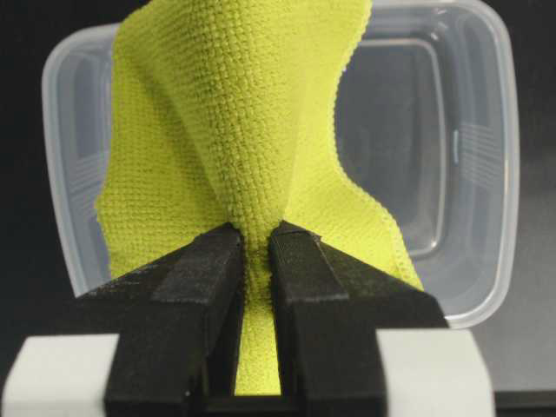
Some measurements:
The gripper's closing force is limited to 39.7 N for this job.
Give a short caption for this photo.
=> Gripper holding a yellow cloth over a clear tub
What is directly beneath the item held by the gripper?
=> A clear plastic container
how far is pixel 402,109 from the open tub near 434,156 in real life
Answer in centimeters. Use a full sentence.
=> From the open tub near 434,156 to pixel 402,109 it is 3.1 cm.
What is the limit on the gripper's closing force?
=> The closing force is limited to 39.7 N.
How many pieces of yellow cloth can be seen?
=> There is one piece of yellow cloth.
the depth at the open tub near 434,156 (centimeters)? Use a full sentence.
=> The estimated depth of the open tub near 434,156 from the camera is 29.8 cm.
